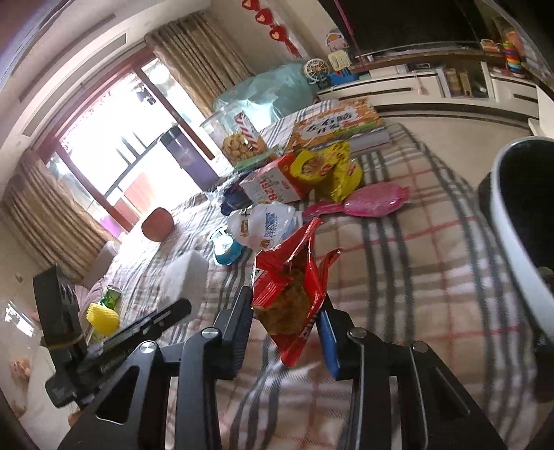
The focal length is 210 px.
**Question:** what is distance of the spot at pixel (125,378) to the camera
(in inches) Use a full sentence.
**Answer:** Measured from the camera, the spot at pixel (125,378) is 1.9 in away.

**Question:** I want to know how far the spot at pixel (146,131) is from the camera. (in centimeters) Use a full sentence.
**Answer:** The spot at pixel (146,131) is at a depth of 283.8 cm.

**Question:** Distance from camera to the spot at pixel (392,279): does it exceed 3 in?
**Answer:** yes

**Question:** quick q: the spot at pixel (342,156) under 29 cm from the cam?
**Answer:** yes

